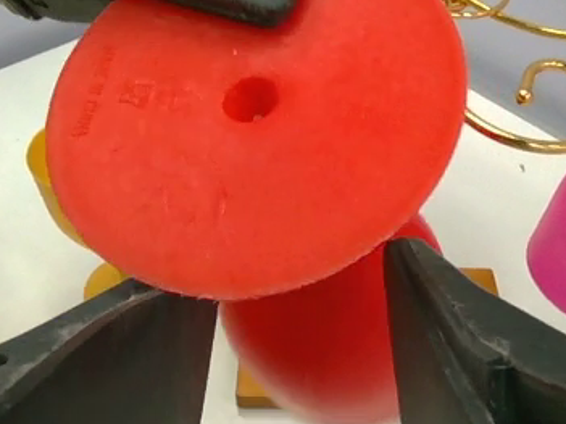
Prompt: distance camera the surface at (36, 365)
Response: 2.9 inches

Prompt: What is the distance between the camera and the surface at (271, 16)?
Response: 4.4 inches

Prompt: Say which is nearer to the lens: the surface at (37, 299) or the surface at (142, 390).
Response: the surface at (142, 390)

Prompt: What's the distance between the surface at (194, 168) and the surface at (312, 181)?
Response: 0.8 inches

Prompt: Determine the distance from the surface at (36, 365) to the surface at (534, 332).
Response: 2.5 inches

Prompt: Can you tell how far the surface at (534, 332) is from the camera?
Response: 3.4 inches

